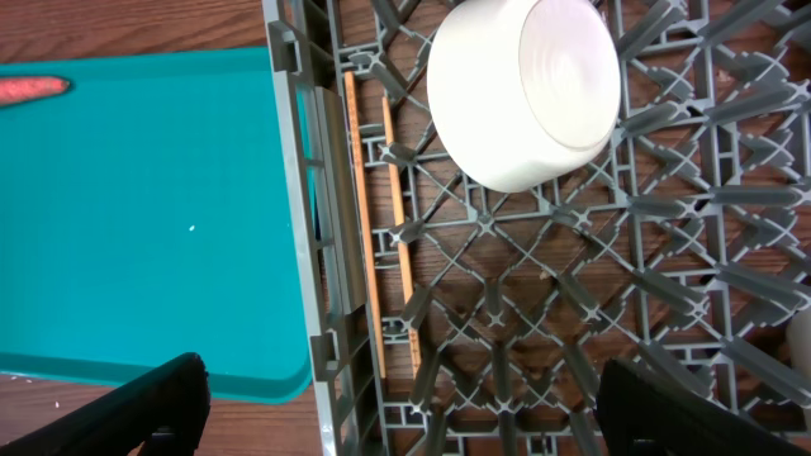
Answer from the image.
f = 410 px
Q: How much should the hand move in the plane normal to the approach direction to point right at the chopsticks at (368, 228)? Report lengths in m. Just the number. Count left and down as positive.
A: 0.028, 0.064
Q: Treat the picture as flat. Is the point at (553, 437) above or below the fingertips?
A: below
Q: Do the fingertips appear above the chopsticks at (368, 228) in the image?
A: no
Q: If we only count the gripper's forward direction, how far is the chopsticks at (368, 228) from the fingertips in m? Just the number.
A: 0.220
